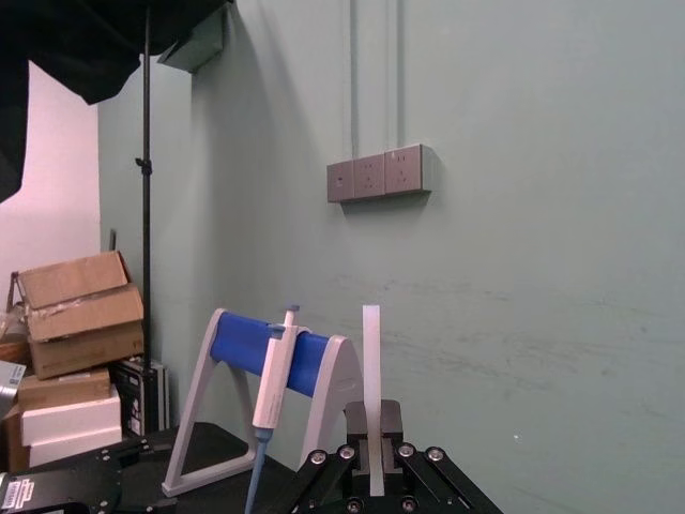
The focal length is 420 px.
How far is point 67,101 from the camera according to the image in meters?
2.271

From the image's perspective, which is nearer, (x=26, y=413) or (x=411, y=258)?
(x=411, y=258)

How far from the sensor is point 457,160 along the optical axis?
2.522ft

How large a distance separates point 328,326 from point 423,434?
1.077 ft

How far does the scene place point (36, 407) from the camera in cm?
150.4

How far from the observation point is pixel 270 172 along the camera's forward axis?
1.174 metres

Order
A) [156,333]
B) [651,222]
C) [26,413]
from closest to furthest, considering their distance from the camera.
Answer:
[651,222], [26,413], [156,333]

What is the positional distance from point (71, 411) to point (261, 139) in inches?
47.57

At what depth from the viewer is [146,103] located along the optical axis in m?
1.137

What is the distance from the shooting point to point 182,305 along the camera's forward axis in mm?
1579

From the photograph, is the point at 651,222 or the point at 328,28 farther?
the point at 328,28

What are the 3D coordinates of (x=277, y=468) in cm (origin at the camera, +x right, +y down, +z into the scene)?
(-11.6, 34.4, 70.4)

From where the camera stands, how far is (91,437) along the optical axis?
5.067 feet

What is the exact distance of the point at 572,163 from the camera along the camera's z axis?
0.634 m

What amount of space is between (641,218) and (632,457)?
333 millimetres

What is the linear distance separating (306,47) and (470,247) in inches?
26.81

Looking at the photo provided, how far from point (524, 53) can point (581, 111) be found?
14.2cm

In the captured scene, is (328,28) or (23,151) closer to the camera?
(328,28)

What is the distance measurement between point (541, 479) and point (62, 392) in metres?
1.619

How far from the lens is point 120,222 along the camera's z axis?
214.4 cm

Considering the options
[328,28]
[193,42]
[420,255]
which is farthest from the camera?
[193,42]

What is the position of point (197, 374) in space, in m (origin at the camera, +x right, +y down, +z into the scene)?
(-0.229, 0.169, 0.644)

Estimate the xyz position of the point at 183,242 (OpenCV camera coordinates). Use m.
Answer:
(-0.609, -0.079, 1.570)
